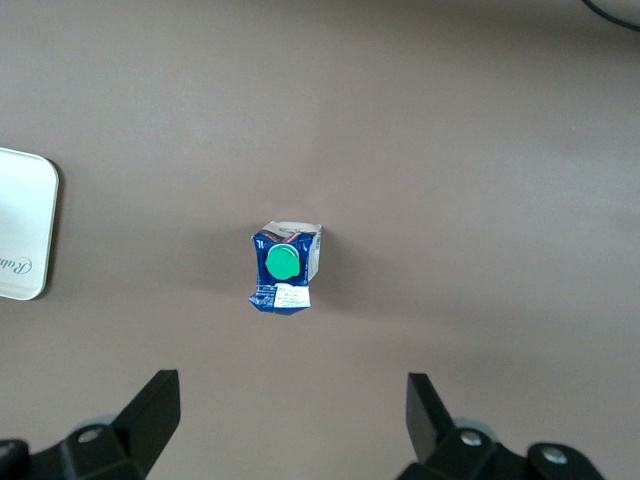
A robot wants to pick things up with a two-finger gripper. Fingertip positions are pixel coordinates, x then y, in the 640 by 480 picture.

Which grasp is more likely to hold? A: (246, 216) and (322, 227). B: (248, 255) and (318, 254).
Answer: B

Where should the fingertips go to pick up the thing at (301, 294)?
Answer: [[250, 273], [320, 276]]

